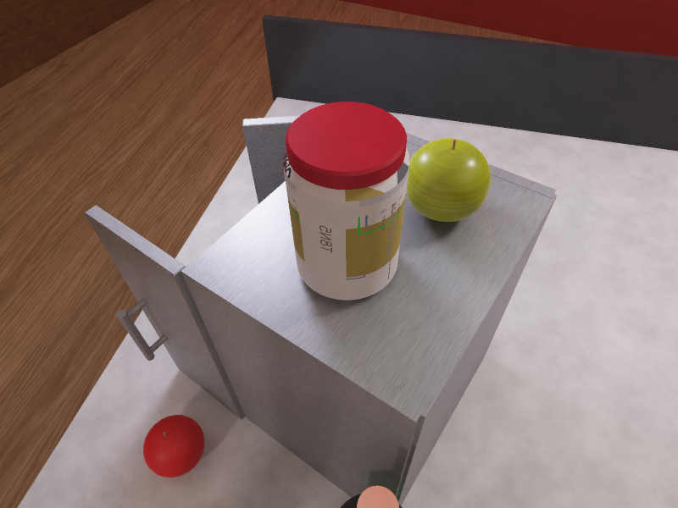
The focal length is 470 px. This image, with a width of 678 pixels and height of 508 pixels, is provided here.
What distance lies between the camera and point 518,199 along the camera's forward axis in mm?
472

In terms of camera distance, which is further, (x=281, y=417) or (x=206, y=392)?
(x=206, y=392)

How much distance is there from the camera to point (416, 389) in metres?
0.347

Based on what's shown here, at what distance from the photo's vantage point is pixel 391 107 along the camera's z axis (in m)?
1.161

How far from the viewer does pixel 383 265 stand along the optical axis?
37.2cm

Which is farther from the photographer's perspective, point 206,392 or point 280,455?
point 206,392

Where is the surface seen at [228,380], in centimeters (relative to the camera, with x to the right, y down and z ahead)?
(-13.8, 15.8, 59.2)

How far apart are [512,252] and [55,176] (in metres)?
2.492

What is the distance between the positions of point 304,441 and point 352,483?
7.5 cm

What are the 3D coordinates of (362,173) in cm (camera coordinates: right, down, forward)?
(1.4, -5.0, 29.5)

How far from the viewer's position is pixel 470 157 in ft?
1.336

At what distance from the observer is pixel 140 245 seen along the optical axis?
0.442 m

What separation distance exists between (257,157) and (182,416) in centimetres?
35.4

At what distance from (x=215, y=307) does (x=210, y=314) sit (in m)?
0.027

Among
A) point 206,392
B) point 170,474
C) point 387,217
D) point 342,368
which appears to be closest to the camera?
point 387,217

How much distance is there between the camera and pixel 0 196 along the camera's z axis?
2256 millimetres

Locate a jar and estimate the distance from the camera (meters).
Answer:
(347, 196), 0.305 meters

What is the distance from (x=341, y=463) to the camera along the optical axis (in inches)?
20.88
